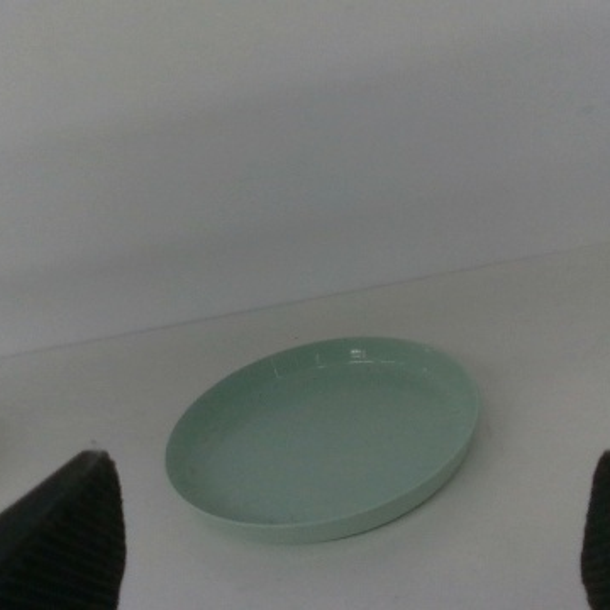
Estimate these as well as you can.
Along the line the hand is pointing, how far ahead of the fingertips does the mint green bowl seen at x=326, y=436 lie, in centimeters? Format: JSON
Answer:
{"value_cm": 30.2}
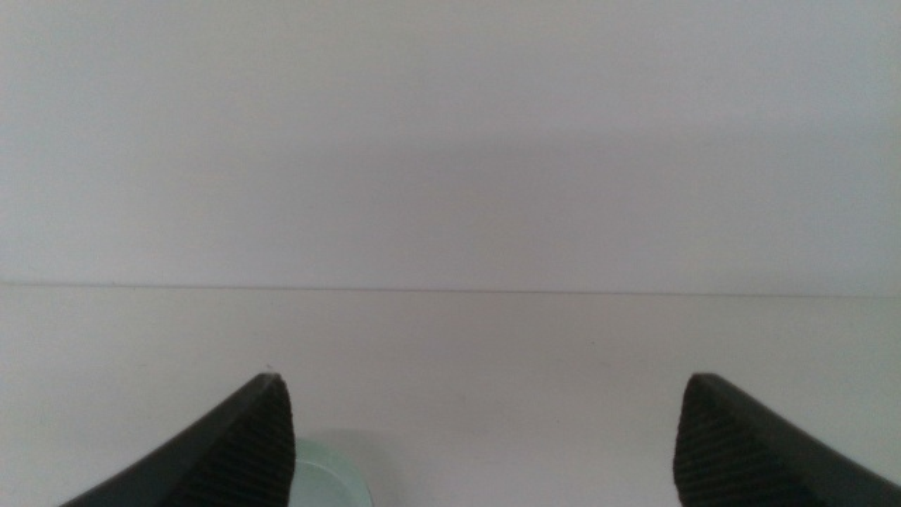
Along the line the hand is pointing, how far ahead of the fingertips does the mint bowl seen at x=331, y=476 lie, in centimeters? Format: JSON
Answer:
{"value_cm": 30.8}
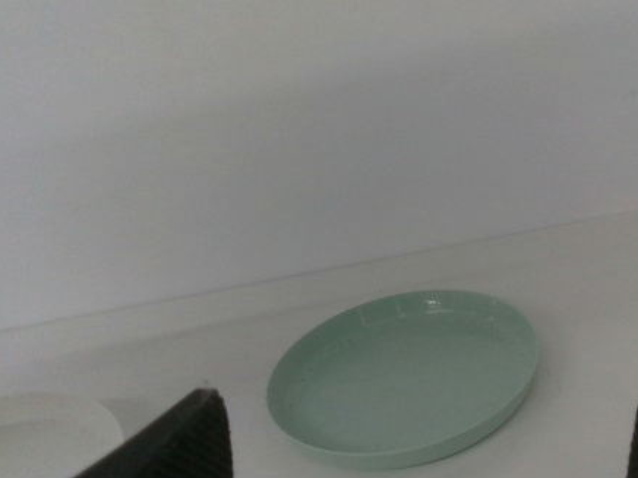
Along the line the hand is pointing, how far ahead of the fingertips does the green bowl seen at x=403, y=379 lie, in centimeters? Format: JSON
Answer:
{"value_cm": 29.8}
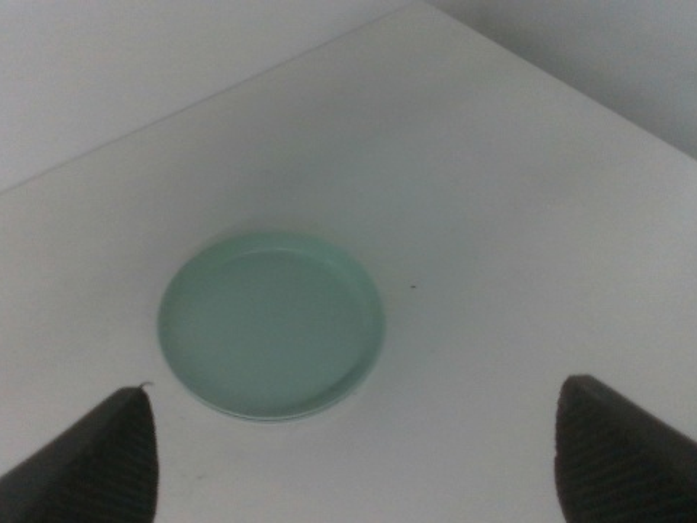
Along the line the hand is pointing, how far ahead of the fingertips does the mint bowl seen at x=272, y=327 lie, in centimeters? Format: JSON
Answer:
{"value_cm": 39.4}
